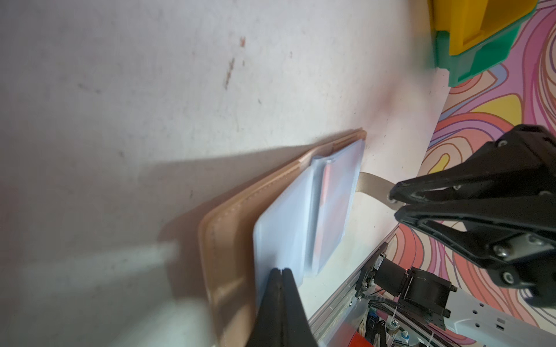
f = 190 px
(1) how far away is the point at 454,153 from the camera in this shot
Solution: I'd say 618 mm.
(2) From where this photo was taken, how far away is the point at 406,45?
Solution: Approximately 184 mm.
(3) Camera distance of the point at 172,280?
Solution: It's about 77 mm away.
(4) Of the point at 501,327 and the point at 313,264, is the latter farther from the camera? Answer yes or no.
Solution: No.
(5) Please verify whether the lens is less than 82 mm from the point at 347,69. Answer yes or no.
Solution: No.
